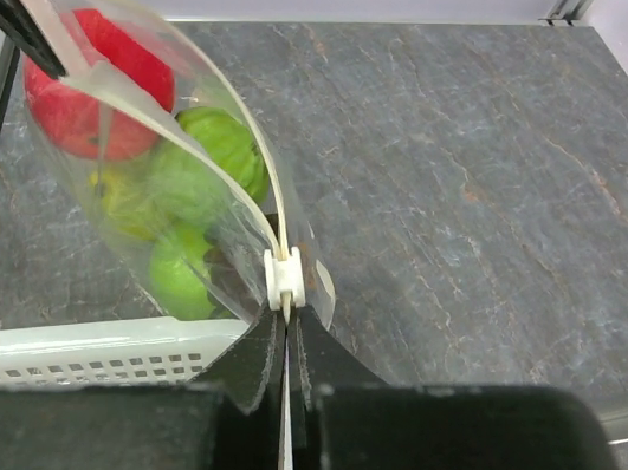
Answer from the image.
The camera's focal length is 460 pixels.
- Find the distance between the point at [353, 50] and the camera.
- Around 54.2 centimeters.
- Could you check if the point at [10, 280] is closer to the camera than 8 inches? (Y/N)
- N.
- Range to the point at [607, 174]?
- Around 49.2 centimeters.
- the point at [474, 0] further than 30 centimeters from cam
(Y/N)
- Y.
